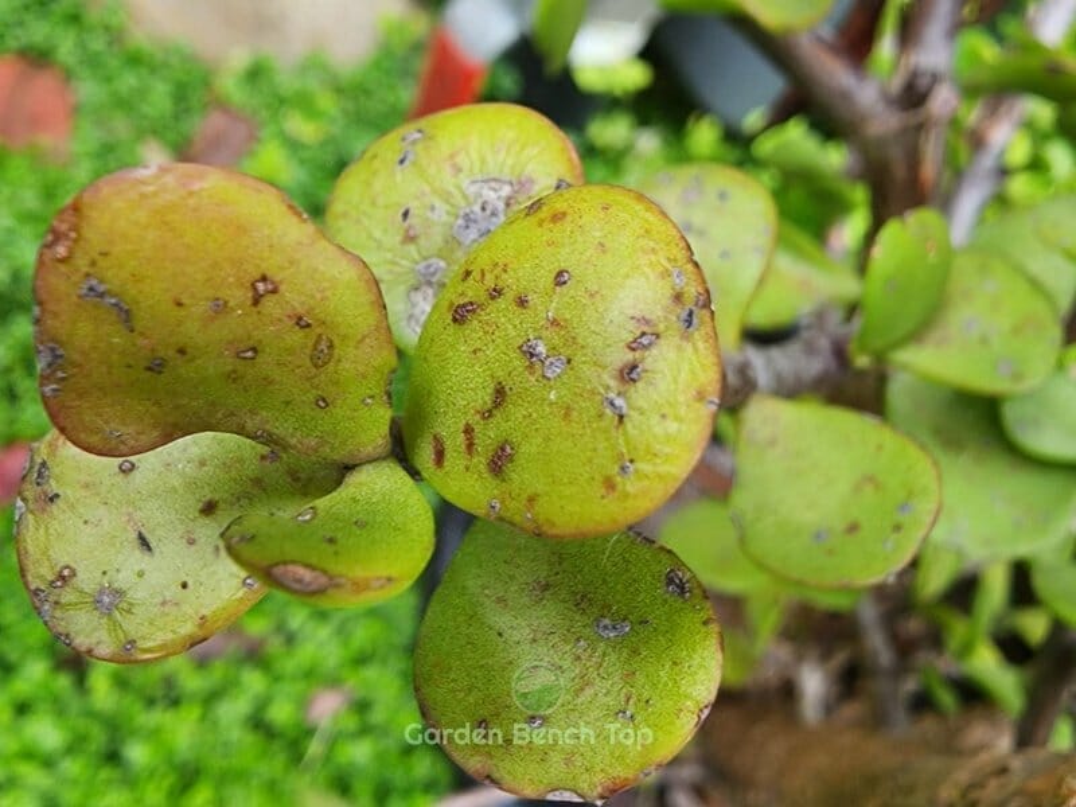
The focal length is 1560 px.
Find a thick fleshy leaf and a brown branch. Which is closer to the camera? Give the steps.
Thick fleshy leaf: pixel (207, 320), depth: about 19.4 cm
Brown branch: pixel (823, 77), depth: about 31.1 cm
Comparison: 19.4 < 31.1
Closer to the camera: thick fleshy leaf
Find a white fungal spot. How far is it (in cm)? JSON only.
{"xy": [483, 209], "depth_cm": 21.9}
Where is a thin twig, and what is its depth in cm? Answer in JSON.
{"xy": [881, 663], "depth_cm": 35.6}
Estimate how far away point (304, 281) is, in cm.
19.6
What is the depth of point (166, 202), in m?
0.19
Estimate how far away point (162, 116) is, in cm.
45.1
